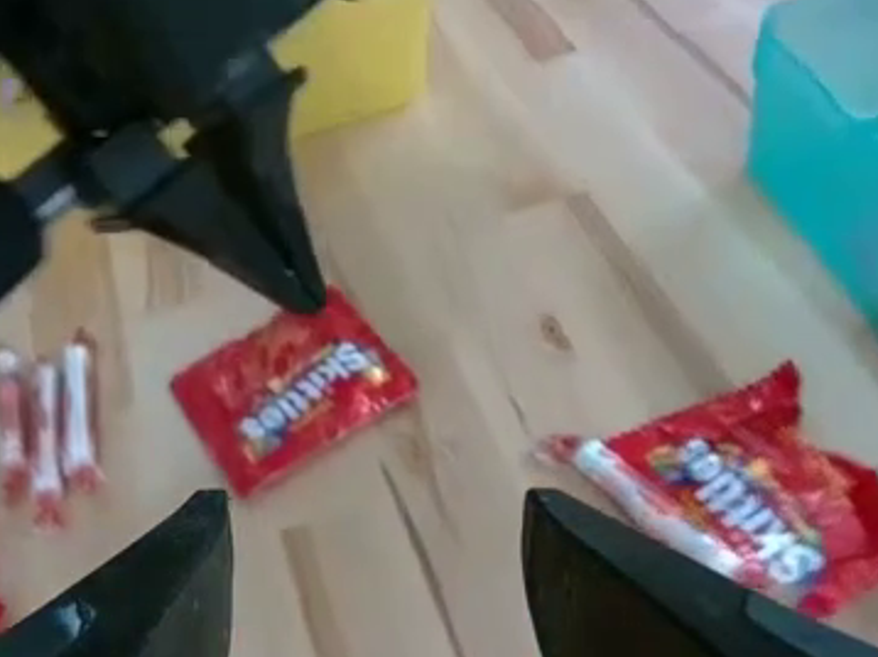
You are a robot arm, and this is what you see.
- distance from fingertips to the red packet seen at 295,386: 21.1 centimeters
